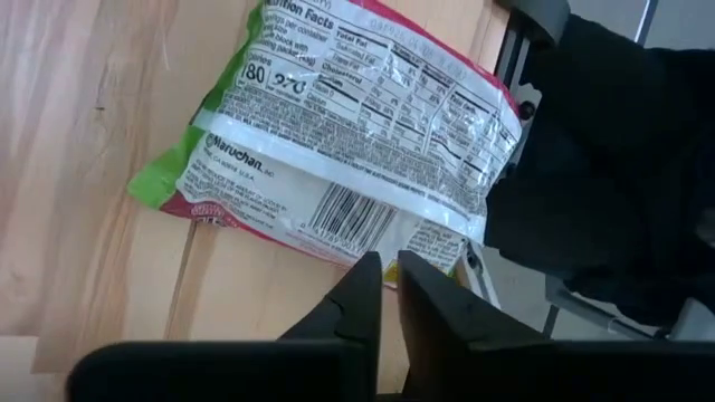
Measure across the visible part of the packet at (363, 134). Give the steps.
True size ≈ 12.1 cm
Endpoints: (214, 89), (497, 175)
Apparent size = sqrt((497 - 214)^2 + (175 - 89)^2) = 296 px
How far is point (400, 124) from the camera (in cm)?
13.8
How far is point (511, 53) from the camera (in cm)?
22.0
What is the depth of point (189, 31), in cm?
14.5
